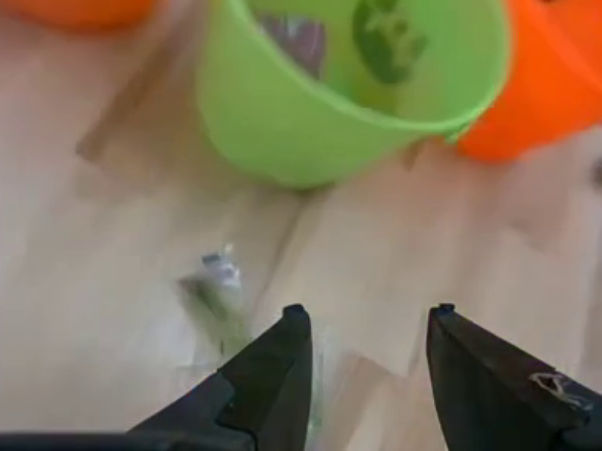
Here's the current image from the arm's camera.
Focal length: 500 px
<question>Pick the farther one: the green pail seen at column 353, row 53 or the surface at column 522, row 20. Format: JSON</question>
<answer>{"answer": "green pail seen at column 353, row 53"}</answer>
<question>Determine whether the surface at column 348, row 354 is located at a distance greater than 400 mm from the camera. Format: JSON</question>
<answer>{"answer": false}</answer>
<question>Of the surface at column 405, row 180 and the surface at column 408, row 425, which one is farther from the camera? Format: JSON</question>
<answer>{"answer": "surface at column 405, row 180"}</answer>
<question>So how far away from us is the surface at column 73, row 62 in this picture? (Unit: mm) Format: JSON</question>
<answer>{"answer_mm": 271}</answer>
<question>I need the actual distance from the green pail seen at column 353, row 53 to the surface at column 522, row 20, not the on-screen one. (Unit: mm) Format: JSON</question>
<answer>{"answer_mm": 103}</answer>
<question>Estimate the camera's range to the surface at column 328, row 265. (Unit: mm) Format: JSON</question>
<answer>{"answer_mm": 294}</answer>
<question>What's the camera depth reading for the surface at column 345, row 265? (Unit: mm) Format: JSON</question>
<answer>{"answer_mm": 298}</answer>
